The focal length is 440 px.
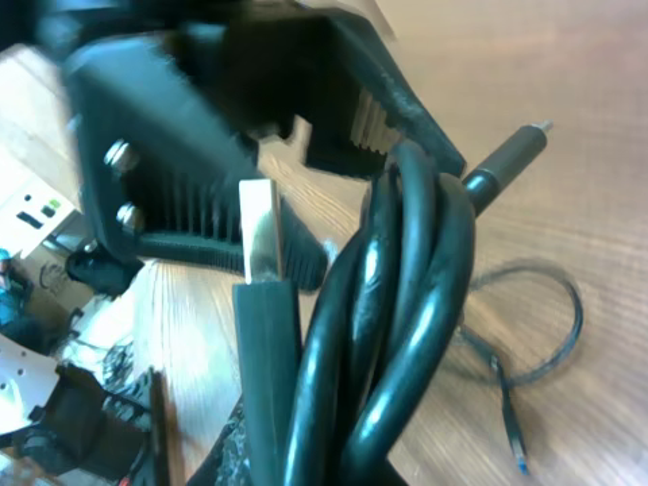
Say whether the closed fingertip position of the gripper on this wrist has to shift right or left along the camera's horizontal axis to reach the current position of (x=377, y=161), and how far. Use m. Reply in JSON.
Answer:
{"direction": "right", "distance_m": 0.024}

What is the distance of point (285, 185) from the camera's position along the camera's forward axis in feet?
2.654

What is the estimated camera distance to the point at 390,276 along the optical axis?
76 millimetres

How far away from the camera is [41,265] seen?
318.1 cm

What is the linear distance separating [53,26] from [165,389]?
1.782 ft

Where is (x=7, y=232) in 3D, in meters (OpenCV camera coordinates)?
(-2.262, -0.072, 3.043)

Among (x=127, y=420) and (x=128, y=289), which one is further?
(x=128, y=289)

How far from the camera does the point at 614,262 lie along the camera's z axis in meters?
0.335

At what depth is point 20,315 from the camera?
2.762 m

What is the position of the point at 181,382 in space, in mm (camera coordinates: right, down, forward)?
(-194, 190, 591)

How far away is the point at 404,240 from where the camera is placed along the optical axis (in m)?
0.077

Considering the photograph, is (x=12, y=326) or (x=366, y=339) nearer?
(x=366, y=339)

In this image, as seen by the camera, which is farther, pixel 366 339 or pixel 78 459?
pixel 78 459

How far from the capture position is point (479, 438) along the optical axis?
311mm

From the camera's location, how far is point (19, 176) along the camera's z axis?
9.931 ft

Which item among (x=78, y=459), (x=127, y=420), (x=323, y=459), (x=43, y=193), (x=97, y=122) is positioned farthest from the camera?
(x=43, y=193)

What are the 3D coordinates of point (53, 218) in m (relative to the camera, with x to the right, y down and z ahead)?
(-2.013, -0.186, 3.183)

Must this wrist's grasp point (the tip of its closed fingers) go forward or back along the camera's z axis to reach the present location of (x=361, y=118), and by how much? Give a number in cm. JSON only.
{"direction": "forward", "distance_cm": 7.5}

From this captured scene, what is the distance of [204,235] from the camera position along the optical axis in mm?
124

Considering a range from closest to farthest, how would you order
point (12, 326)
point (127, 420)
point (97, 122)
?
point (97, 122) → point (127, 420) → point (12, 326)

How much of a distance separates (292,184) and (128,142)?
0.688 meters

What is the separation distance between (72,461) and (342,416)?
1.535ft

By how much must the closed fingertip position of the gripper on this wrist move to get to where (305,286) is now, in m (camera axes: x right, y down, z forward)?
(-0.002, -0.024, 0.010)

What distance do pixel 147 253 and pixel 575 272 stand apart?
33.3 cm

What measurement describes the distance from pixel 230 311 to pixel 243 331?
578mm

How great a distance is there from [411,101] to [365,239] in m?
0.092

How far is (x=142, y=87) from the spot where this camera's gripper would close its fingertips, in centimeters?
8.6
